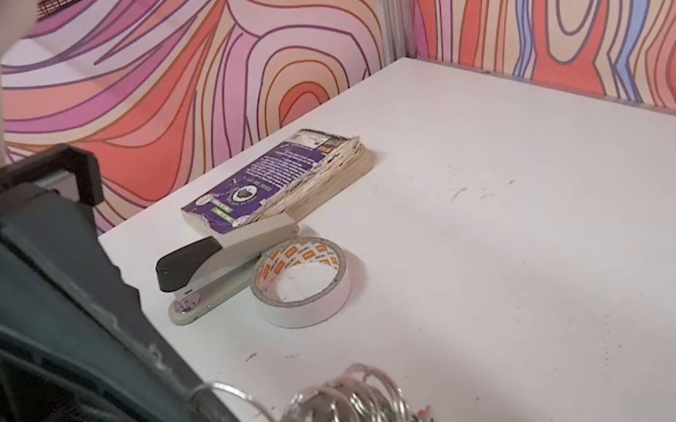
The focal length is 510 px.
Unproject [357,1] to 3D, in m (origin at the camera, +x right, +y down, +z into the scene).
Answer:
(0.021, -0.296, 0.821)

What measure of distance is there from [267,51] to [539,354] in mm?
545

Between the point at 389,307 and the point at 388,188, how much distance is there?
0.172 meters

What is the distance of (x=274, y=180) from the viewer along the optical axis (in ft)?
1.933

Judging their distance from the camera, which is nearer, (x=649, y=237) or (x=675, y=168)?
(x=649, y=237)

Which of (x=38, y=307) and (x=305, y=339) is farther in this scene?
(x=305, y=339)

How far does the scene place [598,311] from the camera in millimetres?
404

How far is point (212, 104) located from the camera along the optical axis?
727 mm

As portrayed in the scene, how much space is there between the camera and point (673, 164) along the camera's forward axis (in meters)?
0.521

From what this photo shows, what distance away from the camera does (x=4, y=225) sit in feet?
0.373

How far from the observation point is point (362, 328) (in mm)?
427

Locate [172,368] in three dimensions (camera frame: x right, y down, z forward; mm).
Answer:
(-37, 33, 106)

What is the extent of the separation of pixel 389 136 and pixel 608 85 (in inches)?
9.72

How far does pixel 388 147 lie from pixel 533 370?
0.334m

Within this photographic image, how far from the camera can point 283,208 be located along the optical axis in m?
0.542

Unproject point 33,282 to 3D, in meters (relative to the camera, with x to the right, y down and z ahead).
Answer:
(-0.071, 0.015, 0.107)

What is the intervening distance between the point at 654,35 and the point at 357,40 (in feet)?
1.271

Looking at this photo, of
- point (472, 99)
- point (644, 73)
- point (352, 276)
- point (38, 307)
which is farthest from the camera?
point (472, 99)

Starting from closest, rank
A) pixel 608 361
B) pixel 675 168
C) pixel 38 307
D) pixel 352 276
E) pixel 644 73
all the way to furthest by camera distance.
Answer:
pixel 38 307 → pixel 608 361 → pixel 352 276 → pixel 675 168 → pixel 644 73

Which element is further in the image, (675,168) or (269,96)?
(269,96)

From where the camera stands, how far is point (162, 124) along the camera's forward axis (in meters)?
0.690

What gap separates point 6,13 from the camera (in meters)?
0.098

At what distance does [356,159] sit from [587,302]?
10.84 inches
